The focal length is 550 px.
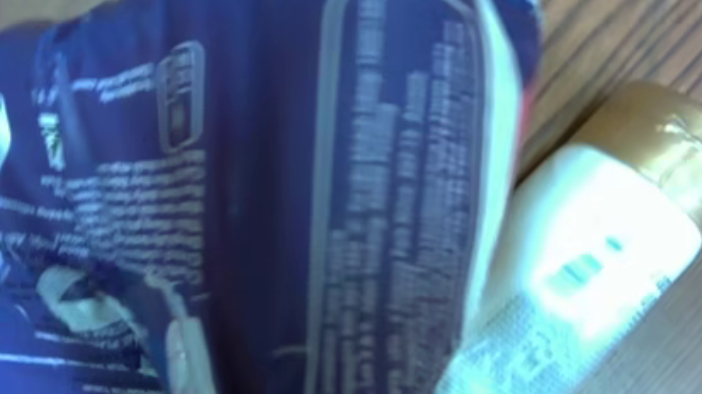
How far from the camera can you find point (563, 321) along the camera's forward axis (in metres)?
0.163

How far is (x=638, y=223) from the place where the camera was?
0.160 m

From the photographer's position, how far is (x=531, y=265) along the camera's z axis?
0.163 metres

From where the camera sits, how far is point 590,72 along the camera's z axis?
8.19 inches

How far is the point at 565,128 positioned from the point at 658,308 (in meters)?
0.080

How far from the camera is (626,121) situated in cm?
16.9

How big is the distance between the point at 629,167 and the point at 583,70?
0.059 metres

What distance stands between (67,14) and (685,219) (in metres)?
0.206

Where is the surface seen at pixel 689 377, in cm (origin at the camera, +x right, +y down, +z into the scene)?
(13.2, 7.1, 22.4)

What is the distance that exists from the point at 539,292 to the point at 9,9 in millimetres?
199

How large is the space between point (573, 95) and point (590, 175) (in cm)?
5.6

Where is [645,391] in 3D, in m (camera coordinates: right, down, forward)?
(0.114, 0.076, 0.223)

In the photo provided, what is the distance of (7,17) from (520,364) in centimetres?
20.5

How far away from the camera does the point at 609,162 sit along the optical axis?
0.536 feet

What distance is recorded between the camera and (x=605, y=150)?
16.6 cm

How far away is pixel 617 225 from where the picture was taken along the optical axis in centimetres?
16.0

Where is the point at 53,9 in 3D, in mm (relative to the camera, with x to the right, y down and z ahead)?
(-104, -66, 186)

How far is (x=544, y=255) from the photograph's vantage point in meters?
0.162
